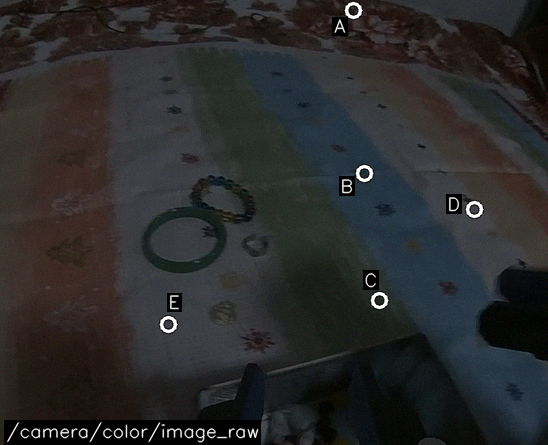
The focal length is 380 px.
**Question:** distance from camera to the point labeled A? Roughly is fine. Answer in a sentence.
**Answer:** The depth of the point labeled A is 943 millimetres.

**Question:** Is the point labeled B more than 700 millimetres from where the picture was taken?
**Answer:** no

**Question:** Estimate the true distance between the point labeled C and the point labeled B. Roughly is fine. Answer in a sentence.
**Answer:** A straight line from the point labeled C to the point labeled B would be 192 millimetres long.

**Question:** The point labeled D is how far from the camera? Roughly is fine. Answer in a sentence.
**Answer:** From the look of it, the point labeled D is 449 millimetres from the camera.

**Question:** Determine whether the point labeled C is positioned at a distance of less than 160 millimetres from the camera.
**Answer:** no

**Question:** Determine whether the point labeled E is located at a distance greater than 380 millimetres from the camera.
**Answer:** no

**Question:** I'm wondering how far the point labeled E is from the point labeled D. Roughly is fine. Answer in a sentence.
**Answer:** The 3D distance between the point labeled D and the point labeled E comes to 399 millimetres.

